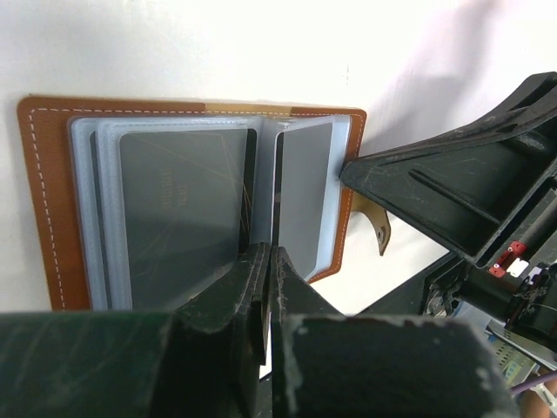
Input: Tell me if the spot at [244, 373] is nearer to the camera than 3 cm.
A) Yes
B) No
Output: B
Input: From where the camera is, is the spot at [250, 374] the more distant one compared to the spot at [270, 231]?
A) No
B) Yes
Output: A
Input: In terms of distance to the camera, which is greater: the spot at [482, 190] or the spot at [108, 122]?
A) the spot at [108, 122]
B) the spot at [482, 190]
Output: B
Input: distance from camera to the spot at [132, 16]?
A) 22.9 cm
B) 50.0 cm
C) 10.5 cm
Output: C
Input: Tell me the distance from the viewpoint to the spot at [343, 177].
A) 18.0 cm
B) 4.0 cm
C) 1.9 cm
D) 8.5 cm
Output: A
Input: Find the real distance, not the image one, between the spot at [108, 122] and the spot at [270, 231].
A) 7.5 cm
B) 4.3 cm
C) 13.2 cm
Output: A
